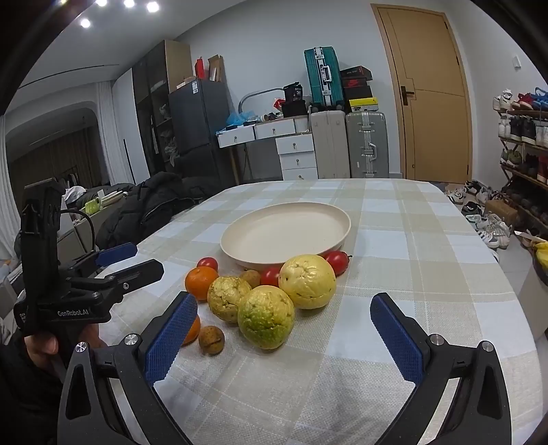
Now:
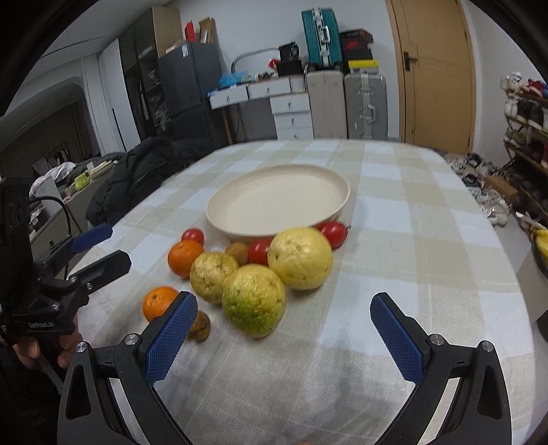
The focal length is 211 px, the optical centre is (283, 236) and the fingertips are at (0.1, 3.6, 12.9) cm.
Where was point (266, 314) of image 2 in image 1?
[278, 326]
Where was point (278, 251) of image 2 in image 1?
[288, 274]
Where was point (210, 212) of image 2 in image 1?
[224, 243]
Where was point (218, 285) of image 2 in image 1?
[234, 304]
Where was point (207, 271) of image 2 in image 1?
[224, 291]
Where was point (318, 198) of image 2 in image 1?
[322, 231]
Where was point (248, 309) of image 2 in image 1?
[262, 321]
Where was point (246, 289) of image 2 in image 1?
[261, 303]
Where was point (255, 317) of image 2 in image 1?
[268, 328]
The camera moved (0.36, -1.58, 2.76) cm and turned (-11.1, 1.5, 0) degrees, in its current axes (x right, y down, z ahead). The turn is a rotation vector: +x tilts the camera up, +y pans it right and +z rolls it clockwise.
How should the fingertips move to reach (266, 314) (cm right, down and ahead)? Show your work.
Same point in image 1: (278, 326)
Lens distortion: small
Without the rotation = (278, 326) rotated by (11.1, -1.5, 0) degrees = (273, 281)
Parallax in y = 281 − 314 = -33 px
Pixels from centre = 281 − 236 = 45 px
Depth = (focal length × move down − pixels from centre × move ahead) ÷ parallax = (211 × (-1.58) − 45 × 2.76) ÷ (-33) = (-333.38 − 124.2) ÷ (-33) = -457.58 ÷ (-33) = 13.9 cm
Right of the camera ≈ -1.2 cm
Down from the camera ≈ 5.3 cm
From the fingertips = (right, down, depth) − fingertips = (-1.2, 5.3, 13.9) − (0.1, 3.6, 12.9) = (-1.3, 1.7, 1.0) cm
Between the fingers? no
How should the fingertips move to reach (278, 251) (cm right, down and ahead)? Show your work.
Same point in image 1: (288, 274)
Lens distortion: small
Without the rotation = (288, 274) rotated by (11.1, -1.5, 0) degrees = (282, 233)
Parallax in y = 233 − 251 = -18 px
Pixels from centre = 233 − 236 = -3 px
Depth = (focal length × move down − pixels from centre × move ahead) ÷ parallax = (211 × (-1.58) − (-3) × 2.76) ÷ (-18) = (-333.38 − (-8.28)) ÷ (-18) = -325.1 ÷ (-18) = 18.1 cm
Right of the camera = (x − centre x) × depth ÷ focal length = (278 − 283) × 18.1 ÷ 211 = -0.4 cm
Down from the camera = (y − centre y) × depth ÷ focal length = (251 − 236) × 18.1 ÷ 211 = 1.3 cm
From the fingertips = (right, down, depth) − fingertips = (-0.4, 1.3, 18.1) − (0.1, 3.6, 12.9) = (-0.5, -2.3, 5.2) cm
Between the fingers? no
